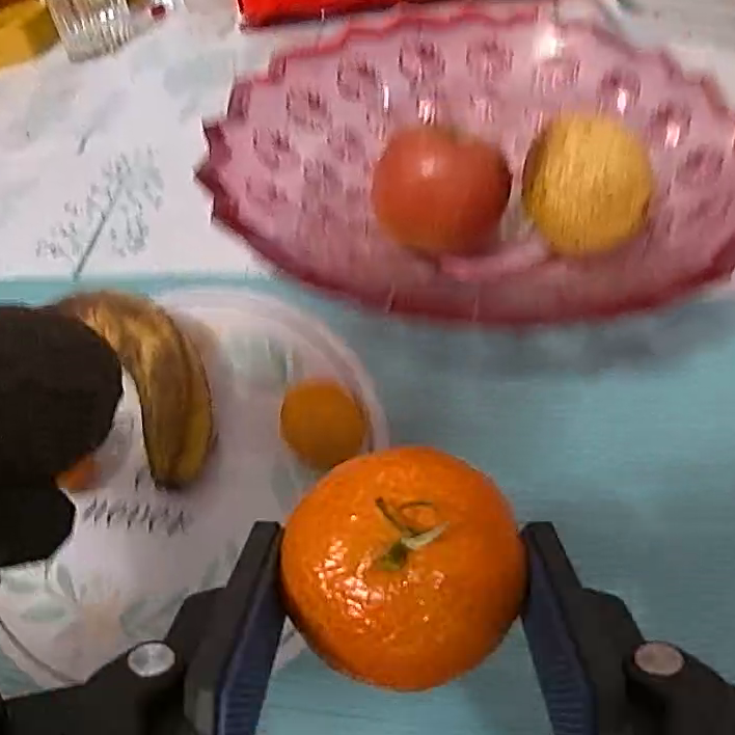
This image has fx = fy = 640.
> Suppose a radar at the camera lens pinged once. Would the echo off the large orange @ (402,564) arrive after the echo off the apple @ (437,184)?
no
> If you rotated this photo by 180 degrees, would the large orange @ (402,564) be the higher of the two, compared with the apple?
yes
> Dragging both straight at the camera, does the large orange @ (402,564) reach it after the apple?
no
